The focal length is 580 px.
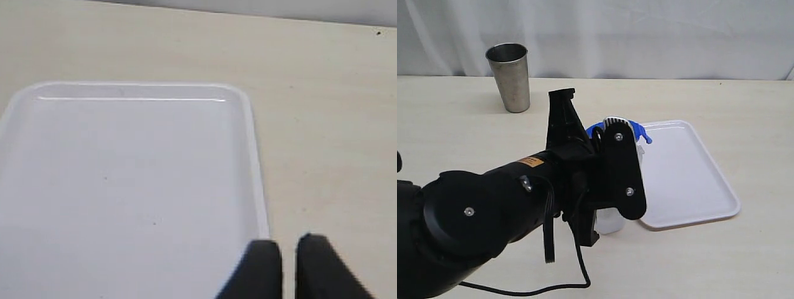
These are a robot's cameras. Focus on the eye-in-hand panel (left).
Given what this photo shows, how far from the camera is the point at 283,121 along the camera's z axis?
0.51m

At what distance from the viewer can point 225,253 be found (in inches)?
14.87

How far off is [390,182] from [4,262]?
10.89 inches

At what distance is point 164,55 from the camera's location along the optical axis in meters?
0.60

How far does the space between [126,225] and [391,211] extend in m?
0.19

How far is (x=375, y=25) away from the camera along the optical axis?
0.66 metres

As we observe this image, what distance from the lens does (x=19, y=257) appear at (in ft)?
1.24

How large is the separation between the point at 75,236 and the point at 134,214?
41mm

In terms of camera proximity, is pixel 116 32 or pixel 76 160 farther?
pixel 116 32

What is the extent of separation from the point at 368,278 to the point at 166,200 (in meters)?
0.15

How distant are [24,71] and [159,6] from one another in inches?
7.92

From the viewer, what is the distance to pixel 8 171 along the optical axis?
44.6 centimetres

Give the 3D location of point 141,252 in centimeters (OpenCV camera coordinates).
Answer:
(-3.6, 6.6, 37.9)

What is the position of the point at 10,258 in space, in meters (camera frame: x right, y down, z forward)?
(-0.114, 0.067, 0.376)

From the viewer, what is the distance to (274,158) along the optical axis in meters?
0.46

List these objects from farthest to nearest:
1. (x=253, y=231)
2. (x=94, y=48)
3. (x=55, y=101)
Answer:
(x=94, y=48), (x=55, y=101), (x=253, y=231)

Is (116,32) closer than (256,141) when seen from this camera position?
No

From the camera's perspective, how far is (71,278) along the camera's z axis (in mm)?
363

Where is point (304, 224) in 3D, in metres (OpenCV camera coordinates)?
(0.074, 0.052, 0.400)

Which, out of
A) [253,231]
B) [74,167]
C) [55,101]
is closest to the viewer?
[253,231]

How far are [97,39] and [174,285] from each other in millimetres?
351

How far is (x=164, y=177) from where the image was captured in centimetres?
44.2

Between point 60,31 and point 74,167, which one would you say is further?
point 60,31
